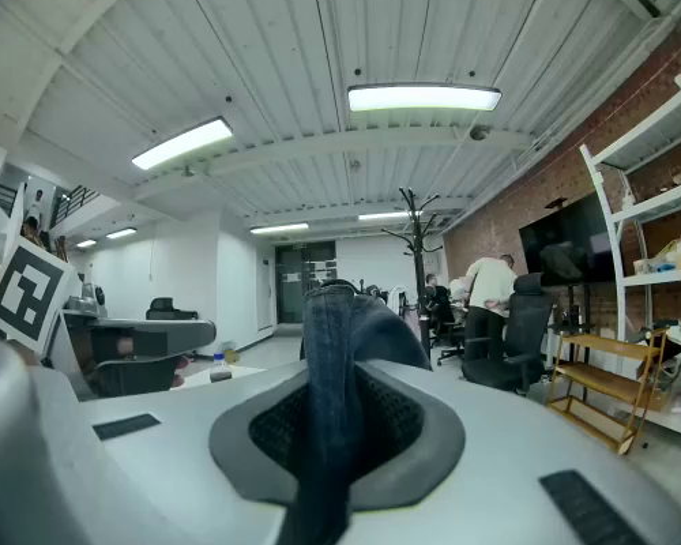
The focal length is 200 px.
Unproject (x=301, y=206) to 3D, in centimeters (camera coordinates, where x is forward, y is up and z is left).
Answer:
(403.6, 134.6, 80.0)

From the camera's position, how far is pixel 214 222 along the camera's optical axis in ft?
11.75

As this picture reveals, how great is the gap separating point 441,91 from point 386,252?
4.00m

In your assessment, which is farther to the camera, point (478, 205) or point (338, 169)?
point (478, 205)

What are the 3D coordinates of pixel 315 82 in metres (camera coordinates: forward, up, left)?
(1.363, 1.636, 0.228)

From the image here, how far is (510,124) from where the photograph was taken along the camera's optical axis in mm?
1688

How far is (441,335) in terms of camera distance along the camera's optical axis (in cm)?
278.7

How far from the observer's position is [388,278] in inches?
194.94

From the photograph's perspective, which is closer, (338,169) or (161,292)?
(338,169)

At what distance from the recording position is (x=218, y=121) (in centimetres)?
125.0

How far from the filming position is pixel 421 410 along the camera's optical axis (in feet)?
0.23

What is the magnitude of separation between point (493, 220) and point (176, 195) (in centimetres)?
558.4

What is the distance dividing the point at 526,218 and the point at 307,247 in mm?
4657

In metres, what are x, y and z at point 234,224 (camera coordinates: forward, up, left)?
(4.074, 1.015, 2.273)

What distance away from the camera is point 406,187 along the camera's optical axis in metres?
3.43

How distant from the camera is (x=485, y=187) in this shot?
129.03 inches

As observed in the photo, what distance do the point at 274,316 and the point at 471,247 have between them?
16.864ft

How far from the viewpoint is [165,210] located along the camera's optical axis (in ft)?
11.05

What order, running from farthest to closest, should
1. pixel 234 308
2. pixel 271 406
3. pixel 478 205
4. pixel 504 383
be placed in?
pixel 234 308 > pixel 478 205 > pixel 504 383 > pixel 271 406

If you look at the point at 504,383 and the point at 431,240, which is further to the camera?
the point at 431,240

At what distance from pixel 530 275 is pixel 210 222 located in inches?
188.10

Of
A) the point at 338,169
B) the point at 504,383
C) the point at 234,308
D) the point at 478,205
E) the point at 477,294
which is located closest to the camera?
the point at 504,383

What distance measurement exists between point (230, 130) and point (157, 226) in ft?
13.25
